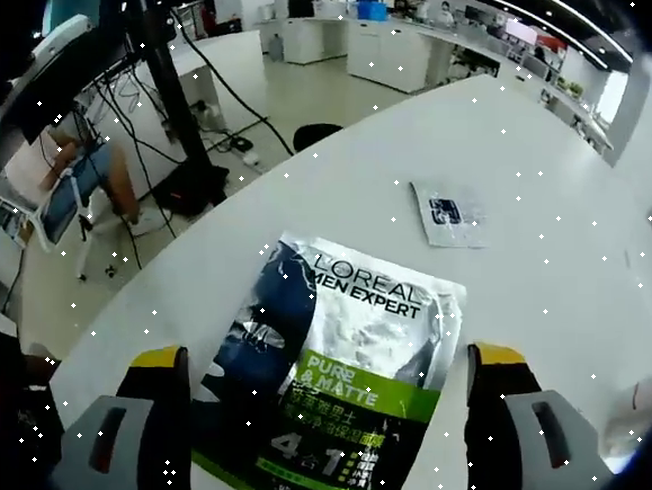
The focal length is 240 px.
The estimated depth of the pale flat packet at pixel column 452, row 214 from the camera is 162mm.
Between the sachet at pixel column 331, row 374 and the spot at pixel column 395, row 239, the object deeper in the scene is the spot at pixel column 395, row 239.
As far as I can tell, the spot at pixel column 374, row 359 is 111mm from the camera.
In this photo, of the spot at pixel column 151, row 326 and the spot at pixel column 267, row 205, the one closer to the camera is the spot at pixel column 151, row 326.
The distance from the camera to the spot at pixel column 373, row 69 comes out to 2046mm.
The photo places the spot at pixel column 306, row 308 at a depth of 125mm.
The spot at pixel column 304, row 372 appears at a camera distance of 106mm.
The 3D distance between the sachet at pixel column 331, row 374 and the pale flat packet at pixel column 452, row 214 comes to 139mm.
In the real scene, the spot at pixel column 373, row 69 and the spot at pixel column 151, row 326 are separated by 2827mm, point to point.
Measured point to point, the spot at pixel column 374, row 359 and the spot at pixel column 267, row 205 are 123mm apart.
